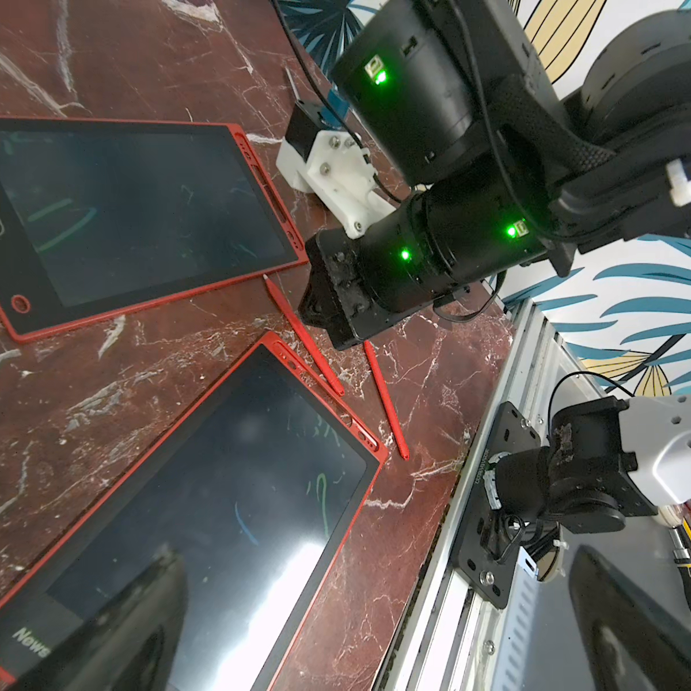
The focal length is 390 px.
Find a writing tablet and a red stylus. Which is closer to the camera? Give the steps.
Writing tablet: at (246, 490), depth ≈ 26.4 cm
Red stylus: at (273, 289), depth ≈ 33.7 cm
Compare the depths: 26.4 < 33.7
Closer to the camera: writing tablet
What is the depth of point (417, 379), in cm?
40.7
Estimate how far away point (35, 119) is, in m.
0.267
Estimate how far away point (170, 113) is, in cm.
33.9
